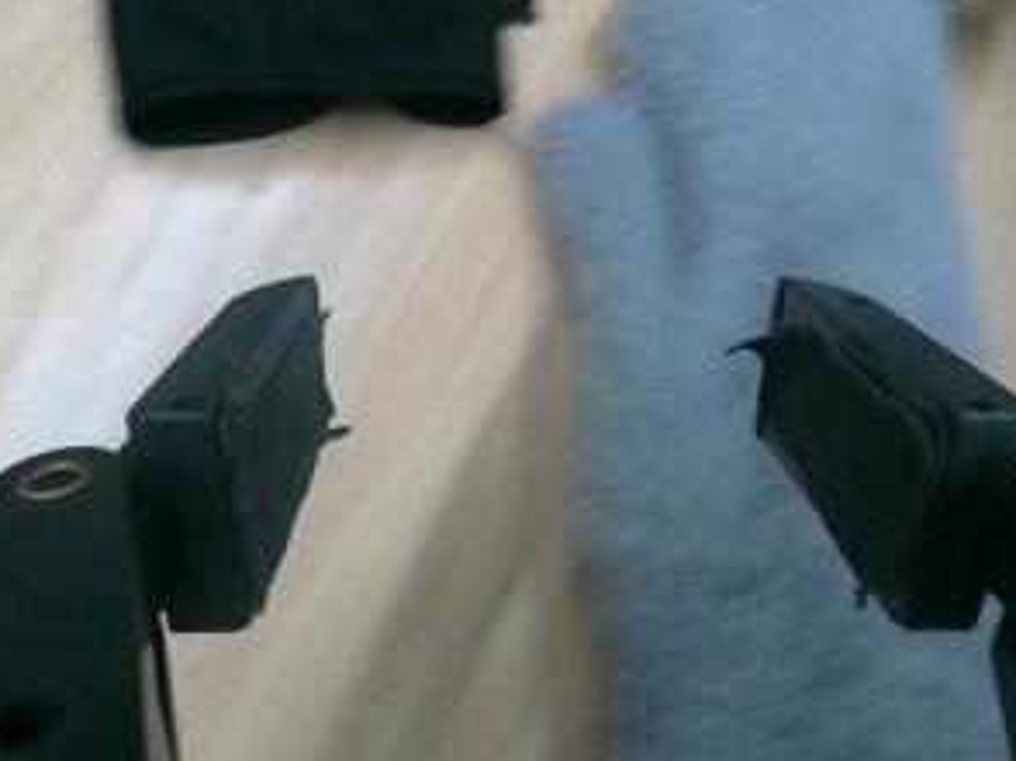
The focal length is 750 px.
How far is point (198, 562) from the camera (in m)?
0.076
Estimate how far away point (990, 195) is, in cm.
20.7
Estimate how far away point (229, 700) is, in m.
0.136
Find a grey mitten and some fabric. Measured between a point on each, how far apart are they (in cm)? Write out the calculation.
Grey mitten: pixel (813, 672), depth: about 13.3 cm
Fabric: pixel (271, 22), depth: about 17.2 cm
Offset across the image: about 17.1 cm
Depth offset = 17.2 - 13.3 = 3.9 cm
Total distance = sqrt(offset across the image^2 + depth offset^2) = sqrt(17.1^2 + 3.9^2) = 17.5 cm
